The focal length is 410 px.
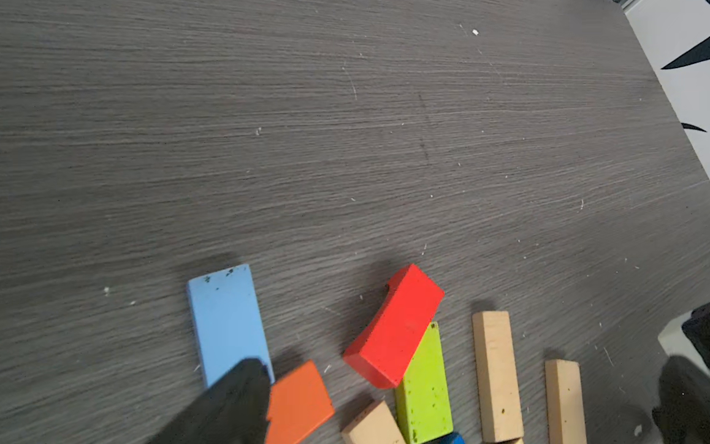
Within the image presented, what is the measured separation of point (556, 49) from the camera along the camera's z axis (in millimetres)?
472

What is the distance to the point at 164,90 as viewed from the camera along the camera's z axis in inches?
11.27

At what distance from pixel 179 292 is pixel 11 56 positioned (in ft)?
0.49

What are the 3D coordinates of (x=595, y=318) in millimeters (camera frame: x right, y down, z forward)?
(220, 85, 355)

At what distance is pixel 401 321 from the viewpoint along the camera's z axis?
262 millimetres

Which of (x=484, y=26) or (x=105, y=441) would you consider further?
(x=484, y=26)

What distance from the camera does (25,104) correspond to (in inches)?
10.23

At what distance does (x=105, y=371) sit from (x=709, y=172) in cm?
78.3

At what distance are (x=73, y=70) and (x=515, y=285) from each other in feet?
1.07

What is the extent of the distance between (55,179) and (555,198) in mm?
372

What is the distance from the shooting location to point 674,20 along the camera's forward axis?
0.57 metres

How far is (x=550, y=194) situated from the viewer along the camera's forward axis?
0.38 meters

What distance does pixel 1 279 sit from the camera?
0.24 metres

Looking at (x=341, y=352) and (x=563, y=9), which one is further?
(x=563, y=9)

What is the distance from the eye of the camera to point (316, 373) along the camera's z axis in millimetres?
254

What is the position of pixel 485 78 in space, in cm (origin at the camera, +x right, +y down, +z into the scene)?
(13.8, -14.1, 40.3)

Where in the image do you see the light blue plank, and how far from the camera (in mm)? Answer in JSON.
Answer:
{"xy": [227, 322], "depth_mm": 247}

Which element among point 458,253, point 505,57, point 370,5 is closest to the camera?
point 458,253
